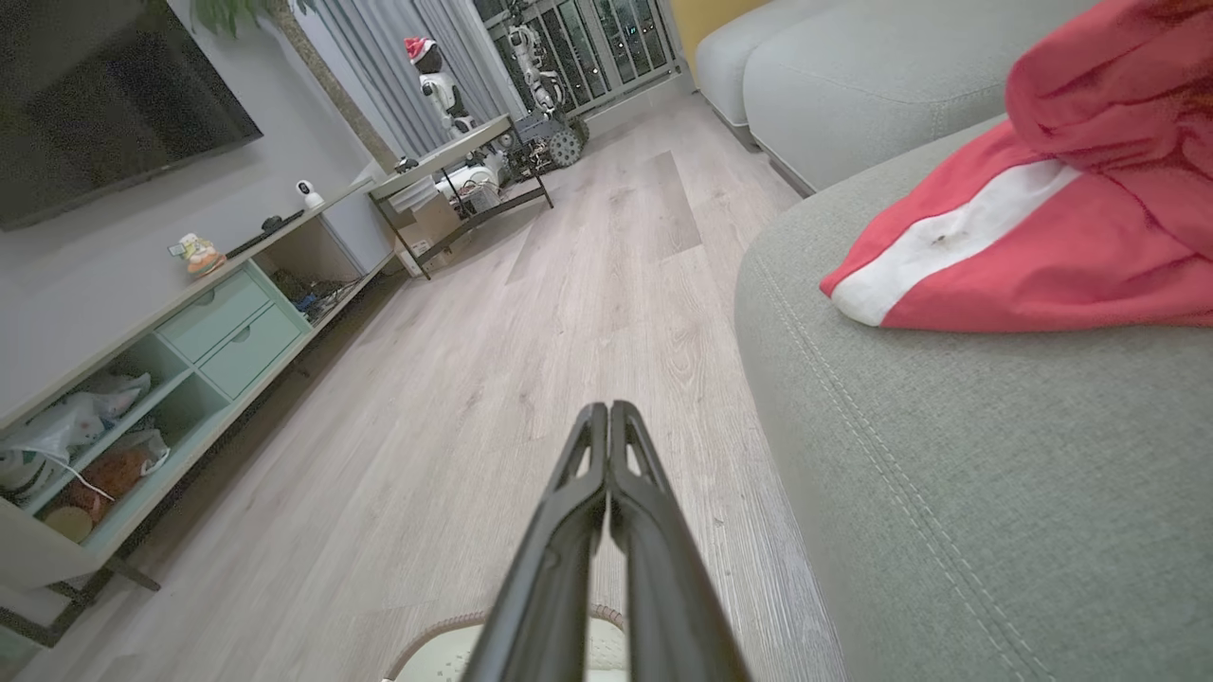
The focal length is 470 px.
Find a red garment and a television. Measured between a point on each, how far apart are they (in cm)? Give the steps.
Red garment: at (1050, 233), depth ≈ 21.7 cm
Television: at (119, 107), depth ≈ 164.3 cm
Gap in the image plane ≈ 214.1 cm
Depth gap = 164.3 − 21.7 = 142.6 cm
Distance = √(gap in the image plane² + depth gap²) = √(214.1² + 142.6²) = 257.2 cm
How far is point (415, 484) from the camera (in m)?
1.015
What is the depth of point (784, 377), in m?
0.335
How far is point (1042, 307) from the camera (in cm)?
20.9
